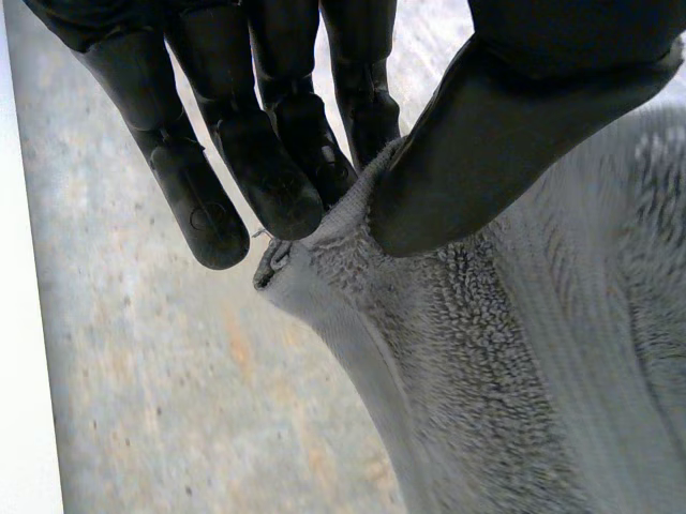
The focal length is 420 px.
- How far would I have to move to get from the speckled grey floor seen at 162,376 to the point at 44,218 in a straight line in meters? Round it.
- 0.30m
- What depth does the camera see the speckled grey floor seen at 162,376 at in meters? Round it.
- 0.50m
- When you look at this photo, can you tell me which of the two, the point at 177,416 or the point at 44,218, is positioned farther away from the camera that took it?
- the point at 44,218
- Let me know the depth of the point at 60,293. Answer in meters. Round it.
- 0.55m
- Tell me the distance between the camera and the point at 411,111. Answer in meters. Round it.
- 0.69m
- What depth would a depth sensor at the camera report for the point at 142,171 in meters? Round it.
- 0.63m
- In three-dimensional space, how far apart are the point at 288,449 and the point at 60,293 in meters? Round it.
- 0.36m
